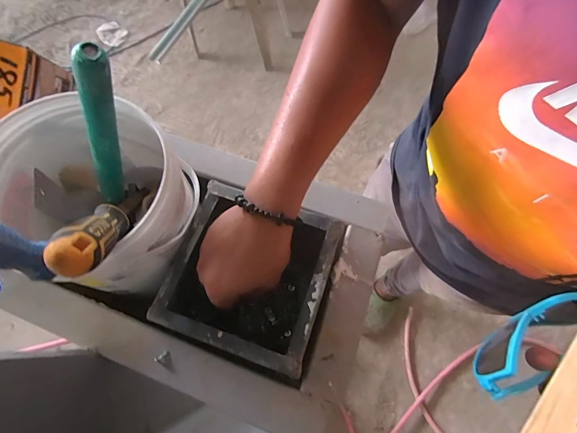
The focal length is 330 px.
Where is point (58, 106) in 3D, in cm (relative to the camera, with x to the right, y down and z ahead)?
(-21.8, -10.3, 31.2)

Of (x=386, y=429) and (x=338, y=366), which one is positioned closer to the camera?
(x=338, y=366)

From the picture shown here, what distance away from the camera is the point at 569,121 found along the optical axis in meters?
0.22

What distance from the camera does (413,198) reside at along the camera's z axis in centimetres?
54.4

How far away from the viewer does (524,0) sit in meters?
0.20

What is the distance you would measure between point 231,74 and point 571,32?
68.52 inches

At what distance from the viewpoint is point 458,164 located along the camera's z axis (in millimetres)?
340

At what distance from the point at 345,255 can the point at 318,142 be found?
135mm

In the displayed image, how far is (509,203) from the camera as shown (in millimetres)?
303

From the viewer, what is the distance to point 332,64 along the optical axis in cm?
30.5

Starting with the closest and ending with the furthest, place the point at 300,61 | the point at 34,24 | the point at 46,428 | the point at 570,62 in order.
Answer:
the point at 570,62
the point at 300,61
the point at 46,428
the point at 34,24

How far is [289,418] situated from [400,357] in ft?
3.46

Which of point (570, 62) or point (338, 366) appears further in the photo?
point (338, 366)

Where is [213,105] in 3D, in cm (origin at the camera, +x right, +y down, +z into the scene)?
(-37.9, -55.6, 166.1)

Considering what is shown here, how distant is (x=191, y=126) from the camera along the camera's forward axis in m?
1.61

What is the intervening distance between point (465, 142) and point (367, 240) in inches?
5.63

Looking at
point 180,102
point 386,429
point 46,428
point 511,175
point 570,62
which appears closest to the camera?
point 570,62

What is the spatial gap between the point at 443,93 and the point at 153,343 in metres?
0.38

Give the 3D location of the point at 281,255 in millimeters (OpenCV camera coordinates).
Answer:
(-7, 38, 319)

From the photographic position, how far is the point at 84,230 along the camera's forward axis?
0.689 feet

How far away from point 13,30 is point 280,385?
2461 millimetres

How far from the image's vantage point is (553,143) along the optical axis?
0.790 ft

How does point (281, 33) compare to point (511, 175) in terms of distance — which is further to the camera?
point (281, 33)
